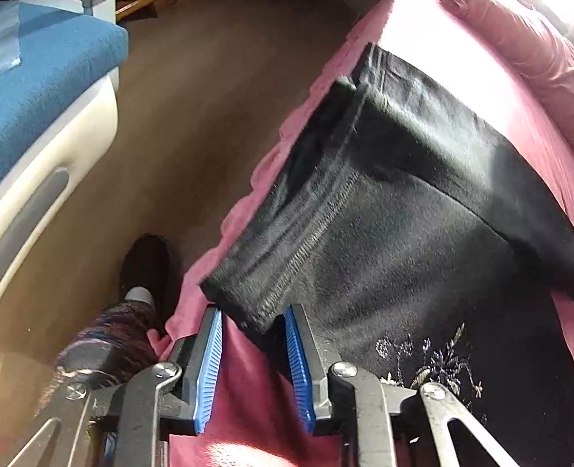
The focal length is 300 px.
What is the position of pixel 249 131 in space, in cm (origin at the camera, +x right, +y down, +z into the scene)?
(-9.9, -28.0, 79.6)

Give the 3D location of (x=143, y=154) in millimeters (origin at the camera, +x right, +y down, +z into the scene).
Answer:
(-353, -196, 668)

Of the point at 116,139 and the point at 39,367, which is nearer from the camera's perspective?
the point at 39,367

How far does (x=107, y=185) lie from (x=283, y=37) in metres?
0.902

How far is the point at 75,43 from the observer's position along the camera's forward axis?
317 millimetres

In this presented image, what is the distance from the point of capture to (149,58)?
779 millimetres

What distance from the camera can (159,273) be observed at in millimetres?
549

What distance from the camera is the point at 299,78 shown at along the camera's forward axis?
0.954 m

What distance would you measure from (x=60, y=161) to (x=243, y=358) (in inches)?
19.51

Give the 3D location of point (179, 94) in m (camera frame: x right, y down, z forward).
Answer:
(-0.304, -0.402, 0.765)

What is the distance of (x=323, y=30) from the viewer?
114.9 cm

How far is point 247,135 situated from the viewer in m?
0.789

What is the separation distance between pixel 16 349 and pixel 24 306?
0.340 ft

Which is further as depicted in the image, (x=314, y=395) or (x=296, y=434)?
(x=296, y=434)

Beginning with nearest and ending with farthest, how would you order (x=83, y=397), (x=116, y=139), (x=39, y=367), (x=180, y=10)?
(x=83, y=397), (x=39, y=367), (x=116, y=139), (x=180, y=10)

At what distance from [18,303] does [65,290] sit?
13.1 centimetres

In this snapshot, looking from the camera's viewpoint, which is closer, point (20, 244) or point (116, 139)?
point (20, 244)

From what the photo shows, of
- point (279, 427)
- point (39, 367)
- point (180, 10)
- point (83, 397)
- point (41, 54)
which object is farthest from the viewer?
point (180, 10)

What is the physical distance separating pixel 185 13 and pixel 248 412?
130.3 cm

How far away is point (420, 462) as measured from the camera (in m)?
0.053

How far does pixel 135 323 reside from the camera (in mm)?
362

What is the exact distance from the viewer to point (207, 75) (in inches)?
32.54

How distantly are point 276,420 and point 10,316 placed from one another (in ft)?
2.213
